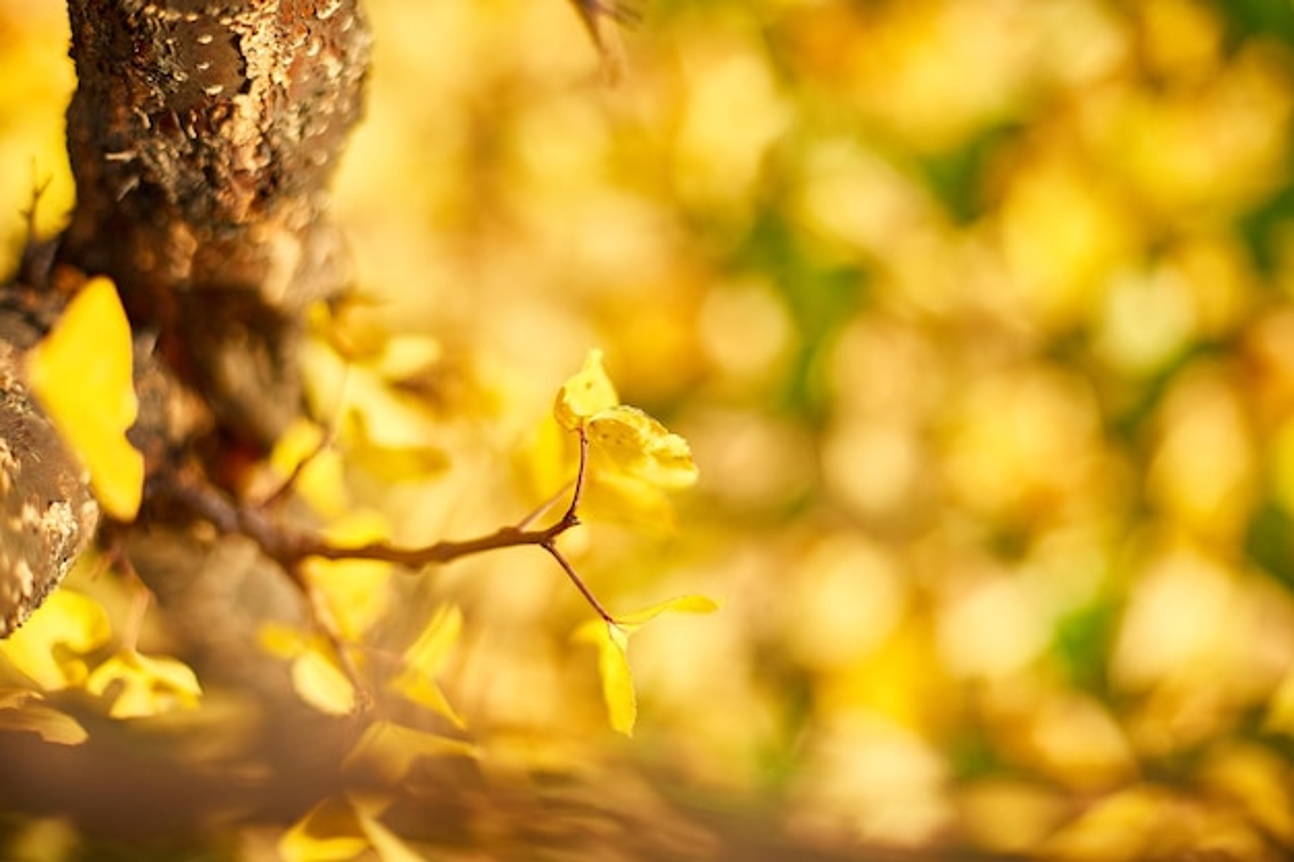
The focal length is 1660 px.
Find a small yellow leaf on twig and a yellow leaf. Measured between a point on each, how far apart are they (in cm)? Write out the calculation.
Small yellow leaf on twig: at (145, 685), depth ≈ 33.1 cm
Yellow leaf: at (94, 393), depth ≈ 30.0 cm
Gap across the image ≈ 5.7 cm
Depth gap = 33.1 - 30.0 = 3.1 cm
Total distance = √(gap across the image² + depth gap²) = √(5.7² + 3.1²) = 6.5 cm
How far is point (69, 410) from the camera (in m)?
0.297
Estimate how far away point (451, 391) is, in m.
0.397
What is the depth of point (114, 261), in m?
0.342
